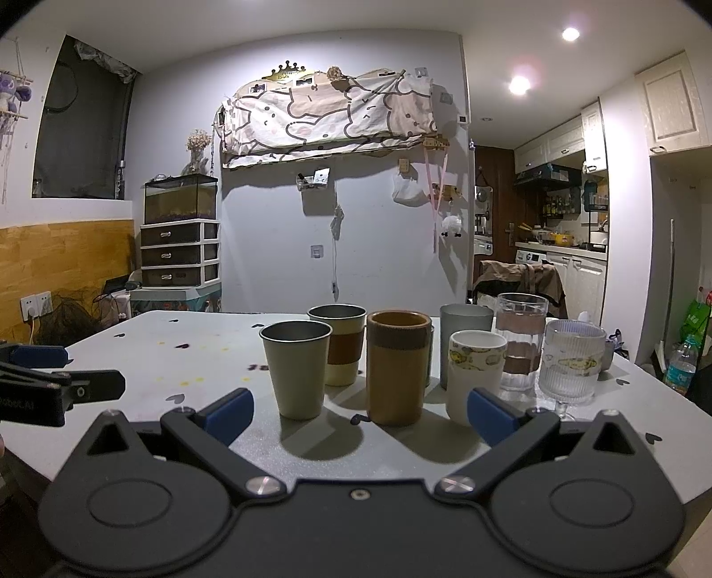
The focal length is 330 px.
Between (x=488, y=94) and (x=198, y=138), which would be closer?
(x=198, y=138)

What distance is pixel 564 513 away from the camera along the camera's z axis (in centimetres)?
4.3

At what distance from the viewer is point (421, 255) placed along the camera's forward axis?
1359mm

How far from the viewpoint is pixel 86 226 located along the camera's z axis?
104.8 cm

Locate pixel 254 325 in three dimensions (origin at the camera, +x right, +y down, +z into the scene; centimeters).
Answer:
(-24.8, 3.8, 73.0)

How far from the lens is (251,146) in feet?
4.079

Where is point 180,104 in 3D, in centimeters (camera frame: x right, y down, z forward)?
(-91.2, -102.4, 124.3)

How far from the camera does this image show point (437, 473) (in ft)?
0.886

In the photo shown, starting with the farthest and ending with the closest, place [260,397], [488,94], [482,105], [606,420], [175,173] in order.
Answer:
[482,105]
[488,94]
[175,173]
[260,397]
[606,420]

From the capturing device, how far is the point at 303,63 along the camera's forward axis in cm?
118.3

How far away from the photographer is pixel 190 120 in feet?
4.143

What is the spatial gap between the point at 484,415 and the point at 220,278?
4.900 ft

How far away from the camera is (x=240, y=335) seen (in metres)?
0.663

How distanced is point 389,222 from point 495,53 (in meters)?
1.146

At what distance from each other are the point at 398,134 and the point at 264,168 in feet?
1.925

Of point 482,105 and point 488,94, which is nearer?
point 488,94

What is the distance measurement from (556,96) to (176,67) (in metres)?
2.294

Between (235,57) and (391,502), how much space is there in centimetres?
180.4

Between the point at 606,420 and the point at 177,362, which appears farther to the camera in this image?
the point at 177,362

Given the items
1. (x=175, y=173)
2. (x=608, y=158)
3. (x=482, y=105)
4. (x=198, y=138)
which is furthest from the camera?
(x=482, y=105)

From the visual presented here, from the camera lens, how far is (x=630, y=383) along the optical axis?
1.309ft

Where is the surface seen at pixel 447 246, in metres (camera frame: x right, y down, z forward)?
(0.352, -0.263, 1.341)

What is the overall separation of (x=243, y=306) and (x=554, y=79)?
2.162 meters
